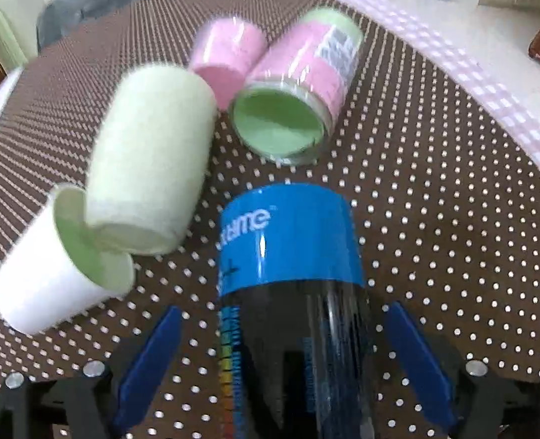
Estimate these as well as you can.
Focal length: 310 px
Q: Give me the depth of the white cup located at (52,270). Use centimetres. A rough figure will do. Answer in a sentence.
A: The camera is separated from the white cup located at (52,270) by 12 centimetres.
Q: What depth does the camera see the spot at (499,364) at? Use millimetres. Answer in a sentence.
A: The z-distance from the camera to the spot at (499,364) is 122 millimetres.
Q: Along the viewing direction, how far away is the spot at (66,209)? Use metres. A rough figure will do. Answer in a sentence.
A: The estimated depth of the spot at (66,209) from the camera is 0.14 metres.
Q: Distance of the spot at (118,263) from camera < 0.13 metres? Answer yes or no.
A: no
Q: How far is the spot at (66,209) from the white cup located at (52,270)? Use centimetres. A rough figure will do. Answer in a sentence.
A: The Euclidean distance from the spot at (66,209) to the white cup located at (52,270) measures 4 centimetres.
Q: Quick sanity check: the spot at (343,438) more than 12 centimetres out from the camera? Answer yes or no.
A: no
